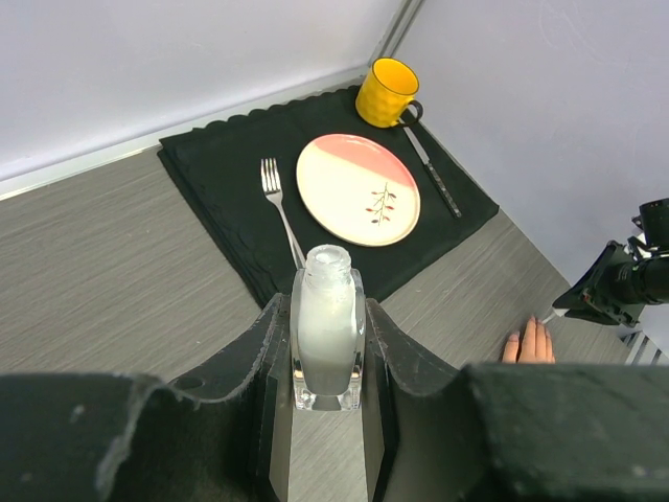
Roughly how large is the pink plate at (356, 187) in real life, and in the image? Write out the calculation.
True size ≈ 20.8 cm
Edge pixels: (297, 160), (417, 220)
Size in the image = √((417 - 297)² + (220 - 160)²) = 134 px
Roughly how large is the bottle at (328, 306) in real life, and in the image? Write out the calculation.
True size ≈ 4.7 cm
Edge pixels: (328, 245), (328, 410)
Size in the image = 410 - 245 = 165 px
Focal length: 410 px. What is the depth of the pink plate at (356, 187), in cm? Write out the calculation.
Distance = focal length × true size / size in the image = 410 × 20.8 / 134 = 63.6 cm
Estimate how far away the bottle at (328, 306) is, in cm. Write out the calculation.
Distance = focal length × true size / size in the image = 410 × 4.7 / 165 = 11.7 cm
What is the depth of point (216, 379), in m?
0.075
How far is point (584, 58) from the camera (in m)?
0.608
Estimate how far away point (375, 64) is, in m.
0.684
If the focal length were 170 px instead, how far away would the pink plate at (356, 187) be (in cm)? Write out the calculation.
Distance = focal length × true size / size in the image = 170 × 20.8 / 134 = 26.4 cm
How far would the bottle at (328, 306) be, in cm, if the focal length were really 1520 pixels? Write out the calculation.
Distance = focal length × true size / size in the image = 1520 × 4.7 / 165 = 43.3 cm
